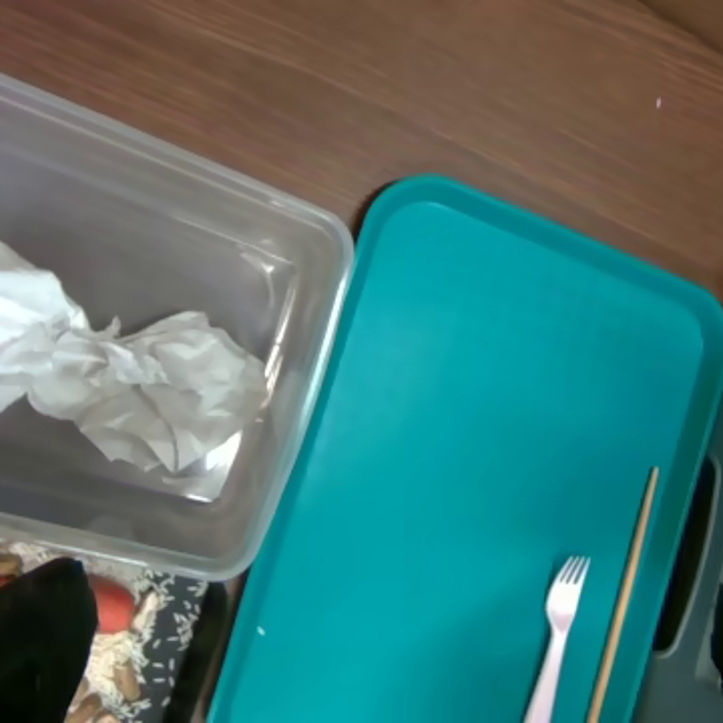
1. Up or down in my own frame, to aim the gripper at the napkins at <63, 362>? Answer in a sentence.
For pointing at the napkins at <63, 362>, the required vertical shift in the tool frame is down.
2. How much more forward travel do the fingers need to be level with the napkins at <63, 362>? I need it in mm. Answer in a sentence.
For the fingertips to be even with the napkins at <63, 362>, the arm must advance 233 millimetres.
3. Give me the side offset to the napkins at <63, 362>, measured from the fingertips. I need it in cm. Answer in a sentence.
Centering the tool tip on the napkins at <63, 362> calls for a sideways translation of 17.9 centimetres left.
